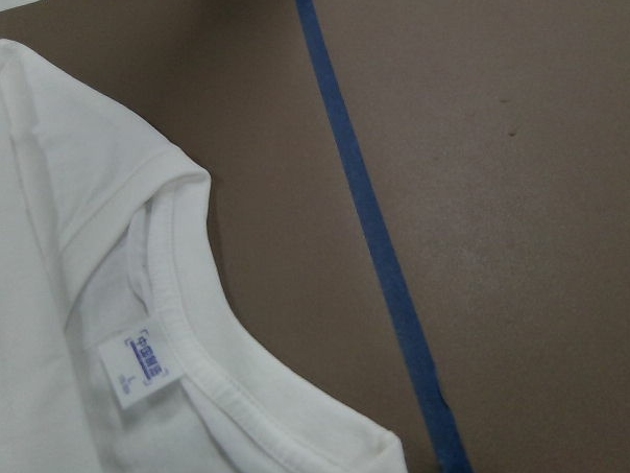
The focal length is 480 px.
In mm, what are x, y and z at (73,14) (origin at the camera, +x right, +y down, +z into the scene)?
(-162, -150, 325)

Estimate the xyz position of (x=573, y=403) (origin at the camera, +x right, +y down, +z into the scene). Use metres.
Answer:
(0.087, 0.056, 0.162)

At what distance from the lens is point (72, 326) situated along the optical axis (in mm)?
201

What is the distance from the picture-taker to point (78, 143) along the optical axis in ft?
0.822

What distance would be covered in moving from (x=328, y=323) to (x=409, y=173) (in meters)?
0.079

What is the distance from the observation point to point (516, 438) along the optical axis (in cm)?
15.9

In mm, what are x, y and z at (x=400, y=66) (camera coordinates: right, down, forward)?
(45, -90, 256)

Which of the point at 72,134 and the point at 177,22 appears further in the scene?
the point at 177,22

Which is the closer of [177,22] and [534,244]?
[534,244]

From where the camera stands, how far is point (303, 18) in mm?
287

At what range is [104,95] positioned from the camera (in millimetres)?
279

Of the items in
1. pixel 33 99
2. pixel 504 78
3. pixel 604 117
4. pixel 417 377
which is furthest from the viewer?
pixel 33 99

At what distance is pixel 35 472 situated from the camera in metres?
0.173

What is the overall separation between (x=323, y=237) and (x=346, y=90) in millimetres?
89

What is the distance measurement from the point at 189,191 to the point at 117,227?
0.036m

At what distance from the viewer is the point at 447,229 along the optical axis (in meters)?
0.202

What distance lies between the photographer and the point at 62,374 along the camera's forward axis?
191mm

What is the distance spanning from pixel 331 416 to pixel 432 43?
200mm

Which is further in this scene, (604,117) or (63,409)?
(604,117)

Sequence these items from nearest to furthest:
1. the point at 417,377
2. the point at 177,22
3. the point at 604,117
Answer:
1. the point at 417,377
2. the point at 604,117
3. the point at 177,22

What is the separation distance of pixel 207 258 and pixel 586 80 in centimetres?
19.8

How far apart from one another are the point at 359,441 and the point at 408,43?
205 mm

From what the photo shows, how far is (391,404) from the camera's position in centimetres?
17.0
